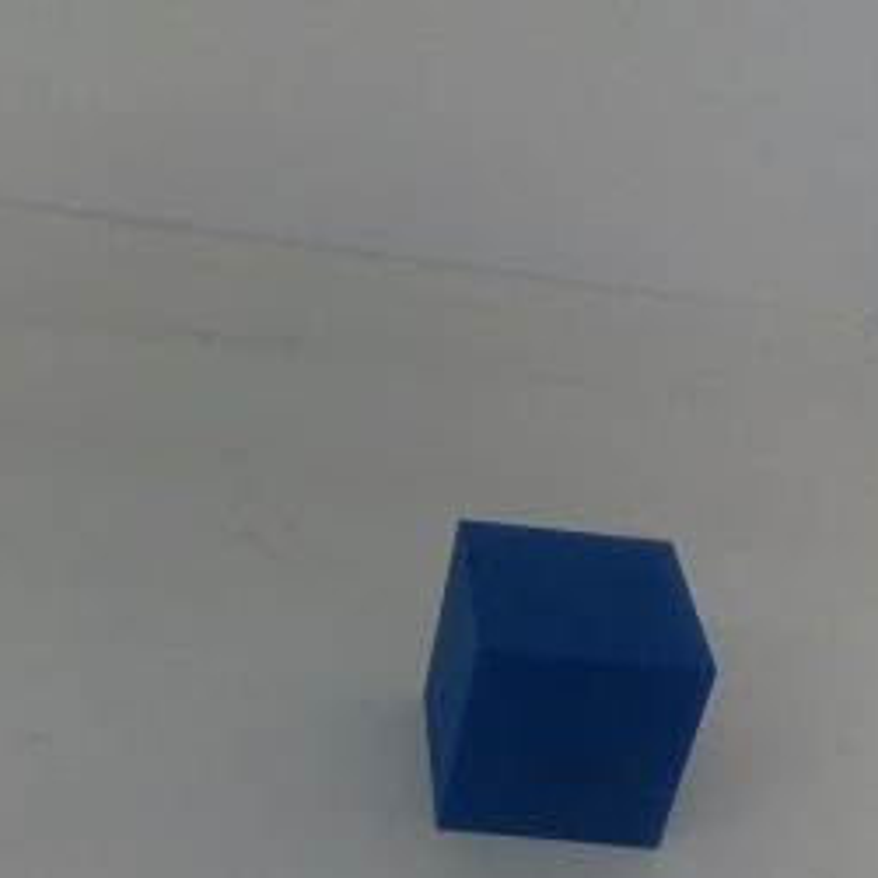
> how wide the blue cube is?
6.4 cm
